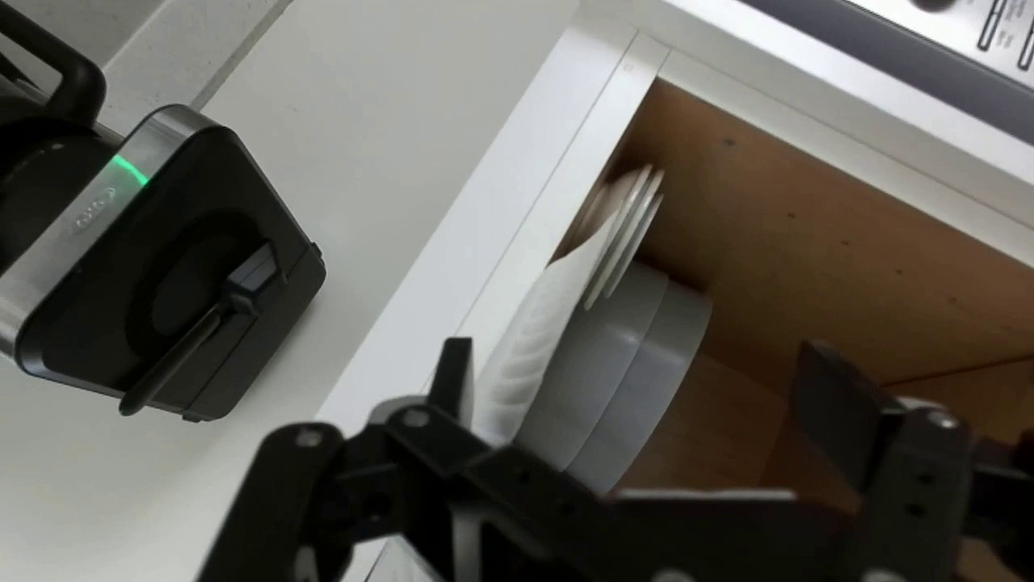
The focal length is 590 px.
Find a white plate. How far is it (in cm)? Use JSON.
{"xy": [651, 200], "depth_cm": 32.3}
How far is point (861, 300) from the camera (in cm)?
36.5
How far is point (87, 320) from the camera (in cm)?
32.2
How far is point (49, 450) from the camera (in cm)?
54.5
